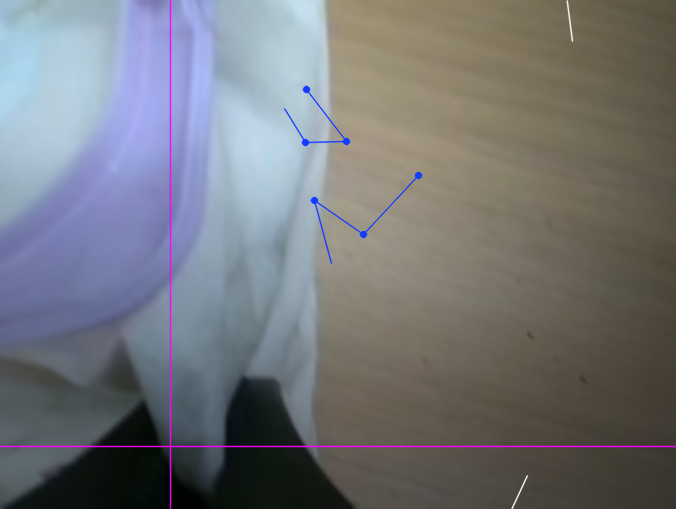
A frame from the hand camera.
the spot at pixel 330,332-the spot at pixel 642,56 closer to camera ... The spot at pixel 330,332
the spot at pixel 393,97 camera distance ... 22 cm
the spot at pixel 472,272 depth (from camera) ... 20 cm
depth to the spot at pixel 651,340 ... 20 cm
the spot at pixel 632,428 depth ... 19 cm
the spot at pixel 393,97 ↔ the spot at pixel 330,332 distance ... 8 cm
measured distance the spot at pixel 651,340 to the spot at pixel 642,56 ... 10 cm
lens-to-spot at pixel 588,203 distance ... 22 cm
